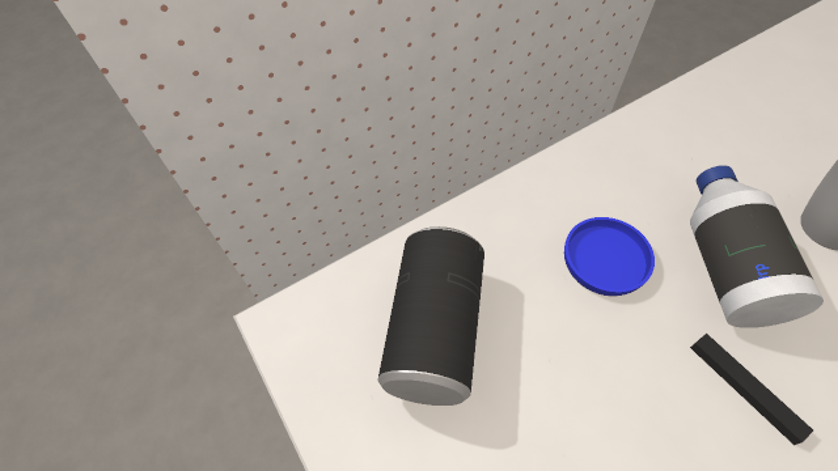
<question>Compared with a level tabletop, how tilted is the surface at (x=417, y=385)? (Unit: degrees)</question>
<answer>88</answer>
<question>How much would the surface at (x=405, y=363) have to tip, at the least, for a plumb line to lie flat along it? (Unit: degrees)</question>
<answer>66</answer>
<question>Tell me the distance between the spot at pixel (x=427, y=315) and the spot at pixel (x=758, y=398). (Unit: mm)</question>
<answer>251</answer>
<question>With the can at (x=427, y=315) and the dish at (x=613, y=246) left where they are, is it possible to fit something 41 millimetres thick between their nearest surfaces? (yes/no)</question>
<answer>Yes.</answer>
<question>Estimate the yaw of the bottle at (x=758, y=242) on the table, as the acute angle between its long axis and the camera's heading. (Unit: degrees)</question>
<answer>1</answer>
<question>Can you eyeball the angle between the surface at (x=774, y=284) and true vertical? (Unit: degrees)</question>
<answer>67</answer>
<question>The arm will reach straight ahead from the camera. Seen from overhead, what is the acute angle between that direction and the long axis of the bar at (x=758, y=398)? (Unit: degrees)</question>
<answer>34</answer>
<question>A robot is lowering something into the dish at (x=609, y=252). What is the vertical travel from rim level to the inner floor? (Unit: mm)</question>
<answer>10</answer>
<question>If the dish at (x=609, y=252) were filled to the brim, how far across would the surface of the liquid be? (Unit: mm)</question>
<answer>70</answer>
